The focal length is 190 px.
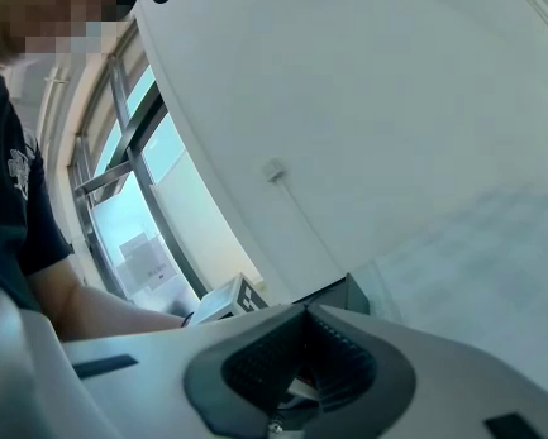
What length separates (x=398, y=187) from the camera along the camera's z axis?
665 mm

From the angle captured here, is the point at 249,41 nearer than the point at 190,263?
Yes

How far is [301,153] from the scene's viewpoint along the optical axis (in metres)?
0.813

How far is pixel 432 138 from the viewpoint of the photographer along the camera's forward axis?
0.569 m

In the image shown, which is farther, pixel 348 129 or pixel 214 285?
pixel 214 285

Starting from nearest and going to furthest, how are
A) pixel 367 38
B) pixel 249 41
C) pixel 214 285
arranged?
pixel 367 38, pixel 249 41, pixel 214 285

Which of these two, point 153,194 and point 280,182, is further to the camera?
point 153,194

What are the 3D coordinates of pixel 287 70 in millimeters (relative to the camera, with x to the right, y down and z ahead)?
(40, -706, 767)

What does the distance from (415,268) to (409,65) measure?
84.1cm

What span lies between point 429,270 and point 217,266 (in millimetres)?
1548

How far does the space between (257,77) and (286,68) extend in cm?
15.6

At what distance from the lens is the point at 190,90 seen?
1.021 m

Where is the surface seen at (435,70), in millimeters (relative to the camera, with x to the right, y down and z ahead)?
(655, -645, 495)

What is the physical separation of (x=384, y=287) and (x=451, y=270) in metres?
0.148

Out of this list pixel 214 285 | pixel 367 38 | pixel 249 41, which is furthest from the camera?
pixel 214 285

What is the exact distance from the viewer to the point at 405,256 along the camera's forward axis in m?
0.410

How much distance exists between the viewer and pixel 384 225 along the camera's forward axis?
2.343 ft

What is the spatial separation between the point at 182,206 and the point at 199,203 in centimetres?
21.7

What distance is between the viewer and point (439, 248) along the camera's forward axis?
0.325m

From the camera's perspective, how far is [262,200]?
932 millimetres

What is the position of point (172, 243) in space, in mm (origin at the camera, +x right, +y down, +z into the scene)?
(-962, 227, 1765)

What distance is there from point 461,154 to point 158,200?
7.455ft

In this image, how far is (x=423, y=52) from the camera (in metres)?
0.498
